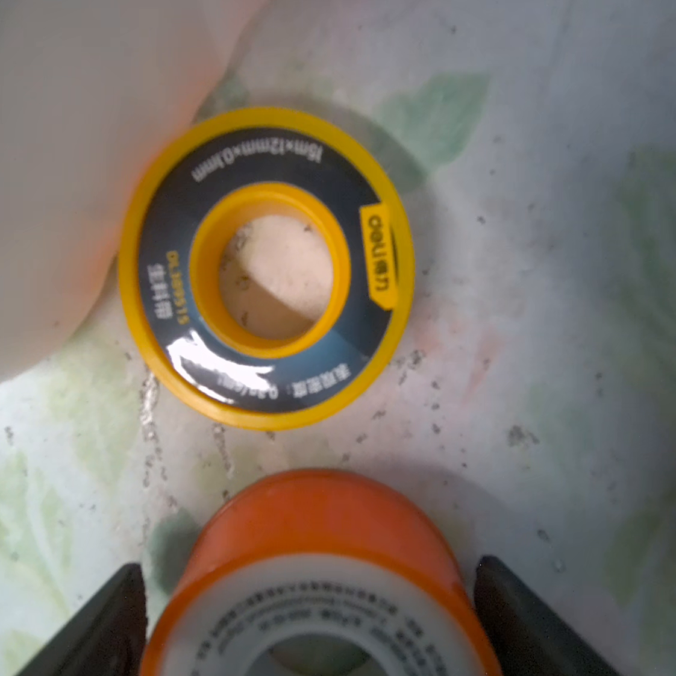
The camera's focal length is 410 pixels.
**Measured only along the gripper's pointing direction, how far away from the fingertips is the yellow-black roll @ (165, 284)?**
0.9 cm.

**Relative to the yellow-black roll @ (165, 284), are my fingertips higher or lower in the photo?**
Lower.

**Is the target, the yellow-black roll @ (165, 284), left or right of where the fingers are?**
Left.

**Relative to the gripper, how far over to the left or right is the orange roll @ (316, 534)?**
0.3 cm right.

